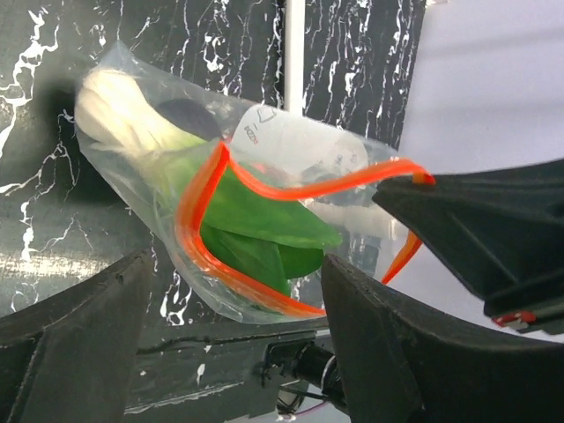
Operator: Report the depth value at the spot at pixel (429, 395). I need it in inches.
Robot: ~2.7 inches
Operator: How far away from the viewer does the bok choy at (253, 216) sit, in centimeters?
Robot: ~21.8 centimeters
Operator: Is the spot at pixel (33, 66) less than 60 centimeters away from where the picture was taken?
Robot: yes
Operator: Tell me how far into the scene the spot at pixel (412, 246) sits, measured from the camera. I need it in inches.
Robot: ~9.2 inches
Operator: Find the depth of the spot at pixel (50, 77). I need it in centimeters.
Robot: ~31.3 centimeters
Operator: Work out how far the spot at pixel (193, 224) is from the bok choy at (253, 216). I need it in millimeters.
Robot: ~37 millimeters
